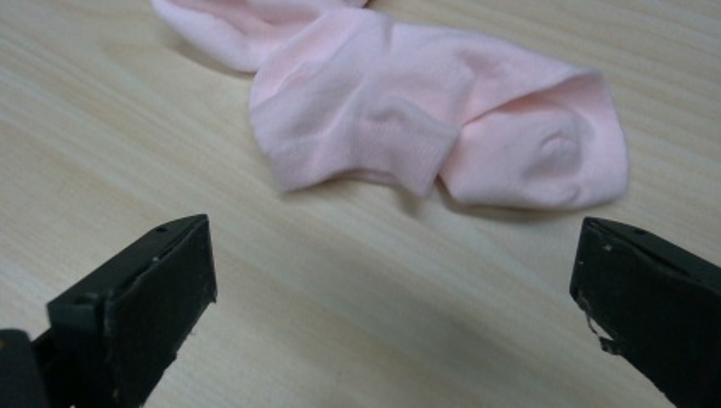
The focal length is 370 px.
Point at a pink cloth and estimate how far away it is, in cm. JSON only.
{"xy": [393, 102], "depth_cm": 13.7}
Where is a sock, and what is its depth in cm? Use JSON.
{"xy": [237, 29], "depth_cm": 16.6}
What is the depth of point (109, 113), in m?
0.16
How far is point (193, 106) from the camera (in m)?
0.16
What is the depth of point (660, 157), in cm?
14.6
